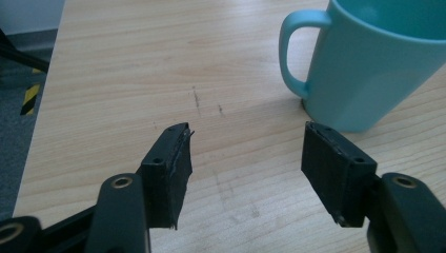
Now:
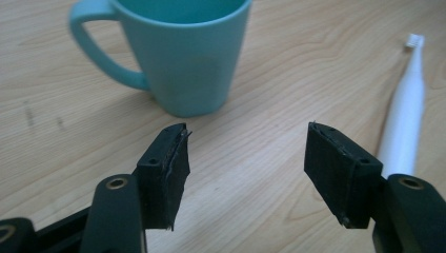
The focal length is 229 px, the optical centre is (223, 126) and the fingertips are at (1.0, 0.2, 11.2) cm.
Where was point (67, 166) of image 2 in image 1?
[227, 147]
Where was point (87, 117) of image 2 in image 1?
[243, 110]
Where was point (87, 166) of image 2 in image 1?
[244, 151]
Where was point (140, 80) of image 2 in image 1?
[301, 87]
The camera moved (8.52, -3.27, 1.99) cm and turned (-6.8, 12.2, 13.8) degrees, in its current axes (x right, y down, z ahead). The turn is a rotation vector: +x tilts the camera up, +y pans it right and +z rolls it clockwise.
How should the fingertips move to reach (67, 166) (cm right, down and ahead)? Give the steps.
Same point in image 1: (227, 147)
Lens distortion: small
With the camera's turn undone = (227, 147) rotated by (6.8, -12.2, -13.8) degrees = (180, 124)
Disparity in x = 180 - 67 = 113 px
Pixels from centre = 180 - 223 = -43 px
Depth = (focal length * move right - pixels from centre * move ahead) / disparity = (229 * 8.52 - (-43) * 1.99) / 113 = (1951.08 - (-85.57)) / 113 = 2036.65 / 113 = 18.0 cm
Right of the camera = (x - centre x) * depth / focal length = (67 - 223) * 18.0 / 229 = -12.3 cm
Down from the camera = (y - centre y) * depth / focal length = (166 - 126) * 18.0 / 229 = 3.1 cm
From the fingertips = (right, down, depth) - fingertips = (-12.3, 3.1, 18.0) - (1.0, 0.2, 11.2) = (-13.3, 2.9, 6.8) cm
Between the fingers? no
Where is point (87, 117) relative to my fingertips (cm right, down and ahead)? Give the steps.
Same point in image 1: (243, 110)
Lens distortion: small
With the camera's turn undone = (243, 110) rotated by (6.8, -12.2, -13.8) degrees = (187, 84)
Disparity in x = 187 - 87 = 100 px
Pixels from centre = 187 - 223 = -36 px
Depth = (focal length * move right - pixels from centre * move ahead) / disparity = (229 * 8.52 - (-36) * 1.99) / 100 = (1951.08 - (-71.64)) / 100 = 2022.72 / 100 = 20.2 cm
Right of the camera = (x - centre x) * depth / focal length = (87 - 223) * 20.2 / 229 = -12.0 cm
Down from the camera = (y - centre y) * depth / focal length = (117 - 126) * 20.2 / 229 = -0.8 cm
From the fingertips = (right, down, depth) - fingertips = (-12.0, -0.8, 20.2) - (1.0, 0.2, 11.2) = (-13.0, -1.0, 9.0) cm
Between the fingers? no
